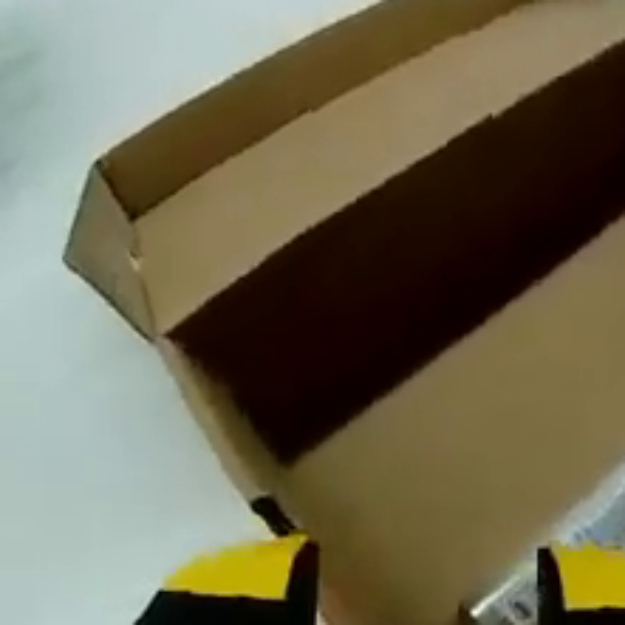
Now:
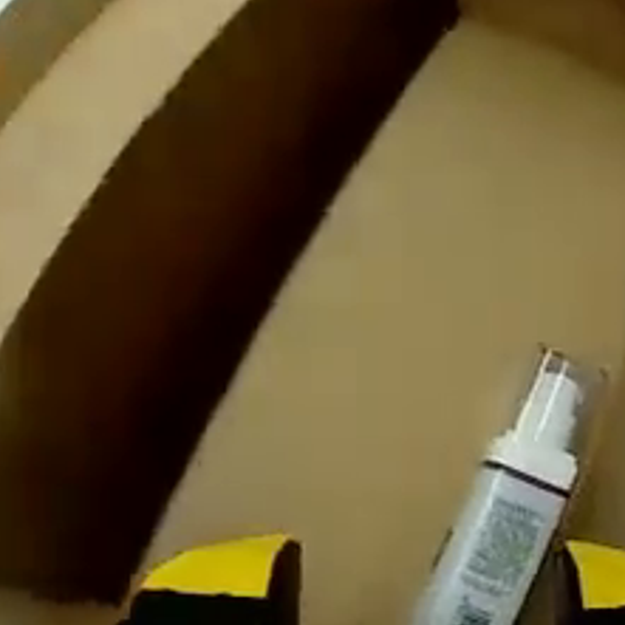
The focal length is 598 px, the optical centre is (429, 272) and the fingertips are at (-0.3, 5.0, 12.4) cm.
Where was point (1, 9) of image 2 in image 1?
[358, 11]
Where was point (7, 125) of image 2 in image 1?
[342, 97]
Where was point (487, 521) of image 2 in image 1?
[613, 499]
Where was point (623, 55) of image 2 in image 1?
out of view
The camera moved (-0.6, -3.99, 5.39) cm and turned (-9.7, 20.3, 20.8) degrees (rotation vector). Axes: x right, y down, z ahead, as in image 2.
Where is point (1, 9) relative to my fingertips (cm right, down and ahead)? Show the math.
In image 1: (358, 11)
Lens distortion: too large to triangulate
Depth by eye ≈ 19.7 cm
Right of the camera ≈ -19.2 cm
Down from the camera ≈ -11.8 cm
Offset = (right, down, depth) − fingertips = (-19.2, -11.8, 19.7) − (-0.3, 5.0, 12.4) = (-18.9, -16.8, 7.3) cm
Between the fingers? no
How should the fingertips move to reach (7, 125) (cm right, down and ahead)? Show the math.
In image 1: (342, 97)
Lens distortion: too large to triangulate
Depth by eye ≈ 21.1 cm
Right of the camera ≈ -18.8 cm
Down from the camera ≈ -6.5 cm
Offset = (right, down, depth) − fingertips = (-18.8, -6.5, 21.1) − (-0.3, 5.0, 12.4) = (-18.5, -11.5, 8.7) cm
Between the fingers? no
